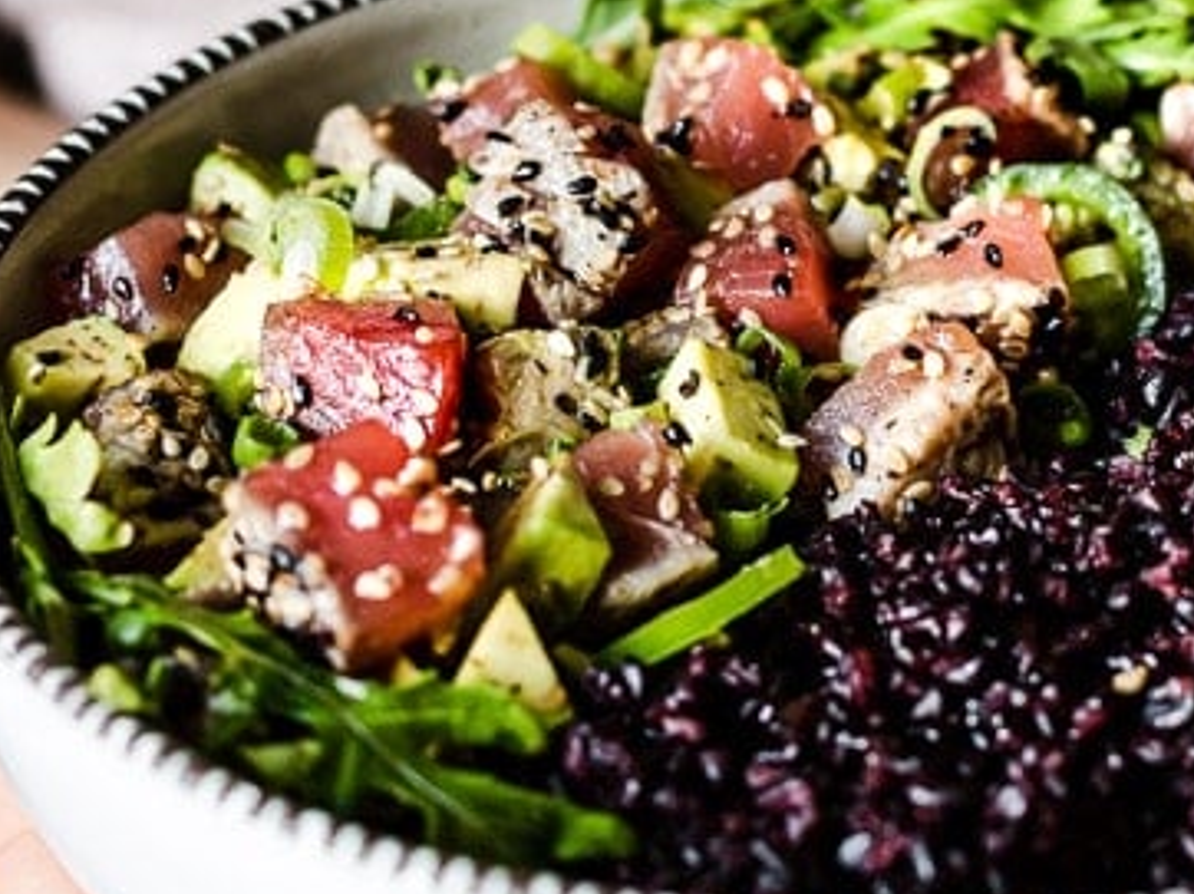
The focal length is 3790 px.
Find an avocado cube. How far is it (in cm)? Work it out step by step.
Location: (727, 427)
Endpoints: (681, 344), (770, 503)
Span in pixels = sqrt((770 - 681)^2 + (503 - 344)^2) = 182 px
Real span: about 2.4 cm
Distance = focal length * real span / span in pixels = 3790 * 2.4 / 182 = 50.0 cm
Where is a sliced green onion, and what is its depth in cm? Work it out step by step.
Location: (707, 611)
Endpoints: (601, 661), (803, 559)
Span in pixels = sqrt((803 - 601)^2 + (661 - 559)^2) = 226 px
Real span: about 2.9 cm
Distance = focal length * real span / span in pixels = 3790 * 2.9 / 226 = 48.6 cm
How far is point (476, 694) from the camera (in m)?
0.466
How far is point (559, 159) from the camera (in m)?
0.544
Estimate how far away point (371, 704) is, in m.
0.464
